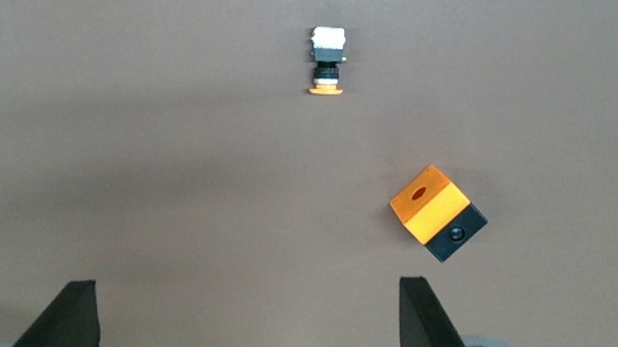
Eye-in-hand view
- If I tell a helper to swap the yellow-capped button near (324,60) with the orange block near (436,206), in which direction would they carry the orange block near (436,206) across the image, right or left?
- left
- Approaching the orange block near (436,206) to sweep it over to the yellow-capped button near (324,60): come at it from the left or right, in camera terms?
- right
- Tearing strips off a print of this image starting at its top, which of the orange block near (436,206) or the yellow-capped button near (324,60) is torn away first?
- the yellow-capped button
